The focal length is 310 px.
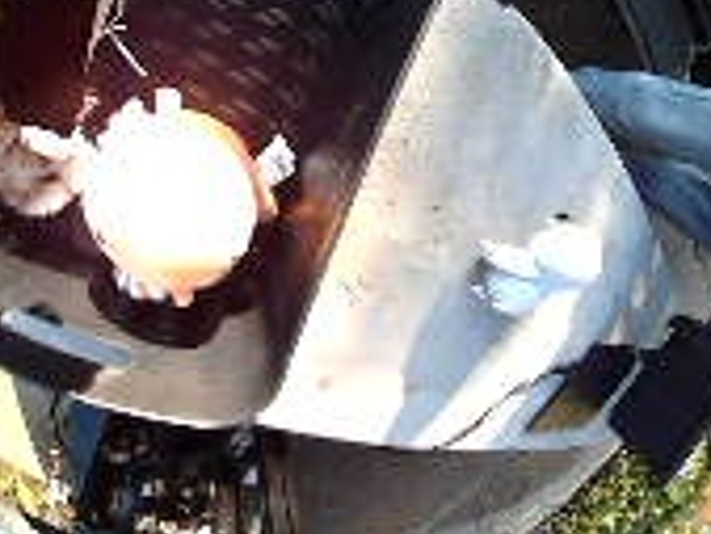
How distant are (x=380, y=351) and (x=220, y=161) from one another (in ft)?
0.95

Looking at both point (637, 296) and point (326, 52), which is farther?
point (637, 296)

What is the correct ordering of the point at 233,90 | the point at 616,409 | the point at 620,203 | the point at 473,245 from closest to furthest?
the point at 233,90, the point at 473,245, the point at 620,203, the point at 616,409

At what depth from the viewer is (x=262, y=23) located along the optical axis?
20.7cm

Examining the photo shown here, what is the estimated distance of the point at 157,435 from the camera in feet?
1.56

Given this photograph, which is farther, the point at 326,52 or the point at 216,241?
the point at 326,52

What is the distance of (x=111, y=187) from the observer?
15.1cm

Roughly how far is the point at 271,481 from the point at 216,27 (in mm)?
544

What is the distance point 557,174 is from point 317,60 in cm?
33.0

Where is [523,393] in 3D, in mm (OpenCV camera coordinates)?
(313, 244, 538)

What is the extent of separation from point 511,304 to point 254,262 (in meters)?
0.27

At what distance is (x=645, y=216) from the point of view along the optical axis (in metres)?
0.47

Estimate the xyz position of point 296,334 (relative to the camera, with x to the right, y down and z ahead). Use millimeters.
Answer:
(-30, 35, 164)

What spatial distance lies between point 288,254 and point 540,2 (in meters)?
1.20

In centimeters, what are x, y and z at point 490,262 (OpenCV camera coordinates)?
(15.2, -0.2, 34.3)

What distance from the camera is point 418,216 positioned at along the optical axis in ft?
1.05

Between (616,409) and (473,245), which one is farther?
(616,409)

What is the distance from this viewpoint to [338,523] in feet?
4.93

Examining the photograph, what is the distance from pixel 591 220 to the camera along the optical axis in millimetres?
415

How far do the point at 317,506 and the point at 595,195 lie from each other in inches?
67.46

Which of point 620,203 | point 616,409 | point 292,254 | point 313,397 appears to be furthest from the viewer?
point 616,409

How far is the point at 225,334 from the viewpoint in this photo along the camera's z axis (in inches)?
9.56

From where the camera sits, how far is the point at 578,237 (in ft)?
0.93
